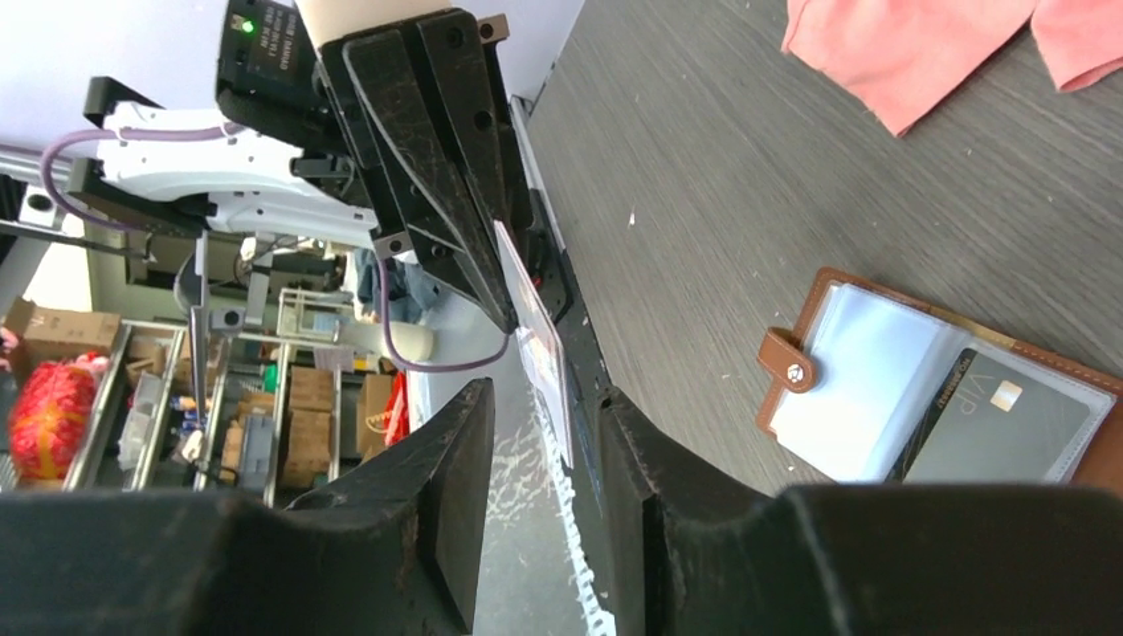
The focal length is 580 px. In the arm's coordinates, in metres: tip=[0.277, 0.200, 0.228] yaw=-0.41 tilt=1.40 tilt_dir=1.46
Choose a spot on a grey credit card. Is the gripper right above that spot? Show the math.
Grey credit card: pixel (1000, 427)
Where the gripper would land: (947, 450)
Error right in the image ≈ 0.024 m
Error up in the image ≈ 0.006 m
Image right, in the arm's axes = (cos(yaw), sin(yaw)) = (cos(-0.41), sin(-0.41)) = (0.917, -0.399)
Image up, in the arm's axes = (-sin(yaw), cos(yaw)) = (0.399, 0.917)
Move = error right × image right + error up × image up = 0.024 × (0.917, -0.399) + 0.006 × (0.399, 0.917) = (0.024, -0.004) m
New position = tip + move = (0.277, 0.200) + (0.024, -0.004) = (0.301, 0.196) m
Distance to move = √(0.024² + (-0.004)²) = 0.024 m
Lined up (within 0.02 m)? 0.024 ≥ 0.02, so no
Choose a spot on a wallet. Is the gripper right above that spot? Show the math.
Wallet: pixel (914, 398)
Where the gripper would land: (947, 450)
Error right in the image ≈ -0.010 m
Error up in the image ≈ 0.026 m
Image right, in the arm's axes = (cos(yaw), sin(yaw)) = (cos(-0.41), sin(-0.41)) = (0.917, -0.399)
Image up, in the arm's axes = (-sin(yaw), cos(yaw)) = (0.399, 0.917)
Move = error right × image right + error up × image up = -0.010 × (0.917, -0.399) + 0.026 × (0.399, 0.917) = (0.001, 0.028) m
New position = tip + move = (0.277, 0.200) + (0.001, 0.028) = (0.278, 0.228) m
Distance to move = √(0.001² + 0.028²) = 0.028 m
Lined up (within 0.02 m)? 0.028 ≥ 0.02, so no
